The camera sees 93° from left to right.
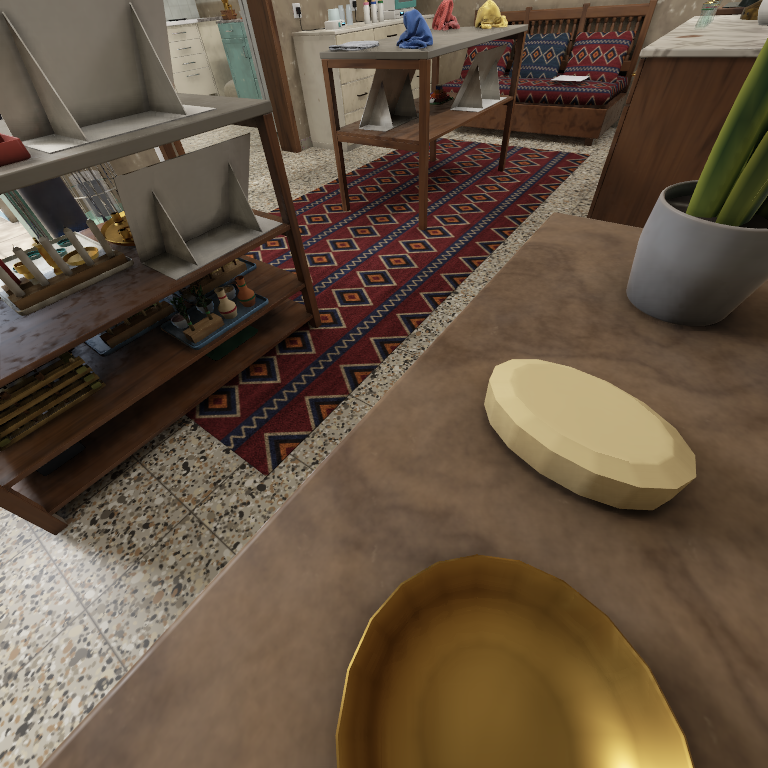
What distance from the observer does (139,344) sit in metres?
1.230

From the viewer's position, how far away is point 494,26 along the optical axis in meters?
2.142

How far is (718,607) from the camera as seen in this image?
16.8cm

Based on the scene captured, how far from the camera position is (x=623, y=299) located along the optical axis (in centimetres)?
32.9

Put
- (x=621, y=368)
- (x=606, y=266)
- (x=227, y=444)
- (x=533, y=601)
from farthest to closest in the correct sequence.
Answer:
(x=227, y=444) > (x=606, y=266) > (x=621, y=368) > (x=533, y=601)

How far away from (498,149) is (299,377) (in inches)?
116.04

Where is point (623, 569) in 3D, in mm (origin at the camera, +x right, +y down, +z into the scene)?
(119, 92, 181)

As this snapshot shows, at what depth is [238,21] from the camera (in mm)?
4306

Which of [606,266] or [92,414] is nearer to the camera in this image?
[606,266]

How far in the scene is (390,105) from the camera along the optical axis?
2181 millimetres

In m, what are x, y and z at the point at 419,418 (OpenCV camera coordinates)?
(0.025, 0.024, 0.253)

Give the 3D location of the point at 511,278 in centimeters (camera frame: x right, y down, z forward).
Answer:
(12.8, -10.6, 36.4)

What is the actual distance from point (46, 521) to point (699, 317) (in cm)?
143.2

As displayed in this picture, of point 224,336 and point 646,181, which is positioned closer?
point 224,336

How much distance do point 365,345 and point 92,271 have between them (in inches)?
35.58

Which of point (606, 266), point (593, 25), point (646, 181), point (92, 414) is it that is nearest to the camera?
point (606, 266)

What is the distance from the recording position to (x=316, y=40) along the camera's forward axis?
2.905 metres

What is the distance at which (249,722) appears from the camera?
15.1 cm

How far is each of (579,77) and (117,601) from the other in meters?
4.297

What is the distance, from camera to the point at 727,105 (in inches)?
49.16

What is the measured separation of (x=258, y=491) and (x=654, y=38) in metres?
4.367

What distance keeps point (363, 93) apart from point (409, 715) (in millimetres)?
4100
